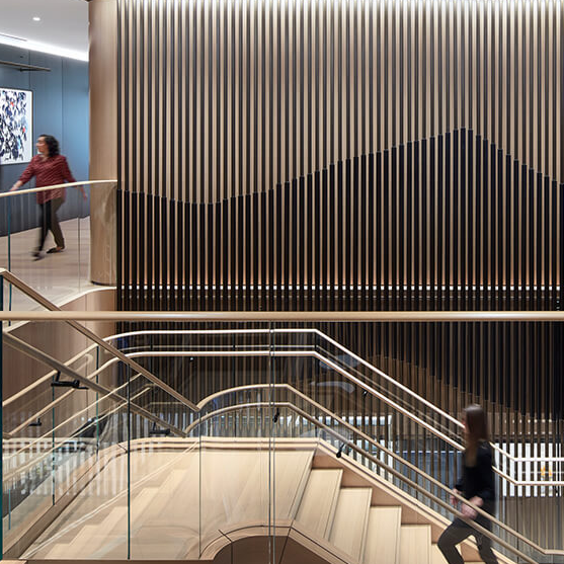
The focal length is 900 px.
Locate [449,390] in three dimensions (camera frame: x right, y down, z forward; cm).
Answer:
(58, 38, 311)

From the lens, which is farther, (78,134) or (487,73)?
(78,134)

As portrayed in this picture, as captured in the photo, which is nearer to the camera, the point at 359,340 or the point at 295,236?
the point at 359,340

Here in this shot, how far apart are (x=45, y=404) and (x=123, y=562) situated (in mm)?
911

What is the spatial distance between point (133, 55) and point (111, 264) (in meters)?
2.15

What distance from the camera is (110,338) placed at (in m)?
5.78

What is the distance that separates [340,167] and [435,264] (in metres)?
1.39

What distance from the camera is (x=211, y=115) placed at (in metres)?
9.21

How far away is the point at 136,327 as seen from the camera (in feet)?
27.0

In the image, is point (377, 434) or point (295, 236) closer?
point (377, 434)

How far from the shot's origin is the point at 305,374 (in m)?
3.21

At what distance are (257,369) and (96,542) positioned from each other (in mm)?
935

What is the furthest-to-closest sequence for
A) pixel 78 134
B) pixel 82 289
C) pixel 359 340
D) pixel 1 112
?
pixel 78 134
pixel 1 112
pixel 82 289
pixel 359 340

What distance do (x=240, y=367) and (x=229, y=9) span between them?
6.55 m

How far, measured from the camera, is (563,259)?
8.98 metres

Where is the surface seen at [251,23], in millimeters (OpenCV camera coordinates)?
(-304, -2593, 9072)

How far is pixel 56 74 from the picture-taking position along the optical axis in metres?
15.8

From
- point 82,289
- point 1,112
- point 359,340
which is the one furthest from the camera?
point 1,112

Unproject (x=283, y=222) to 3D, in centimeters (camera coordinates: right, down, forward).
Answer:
(1, -61, 926)

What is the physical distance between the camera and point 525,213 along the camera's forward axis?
9030 millimetres

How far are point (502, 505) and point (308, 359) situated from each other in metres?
0.84

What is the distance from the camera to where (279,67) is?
29.9ft

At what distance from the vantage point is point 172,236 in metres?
9.34
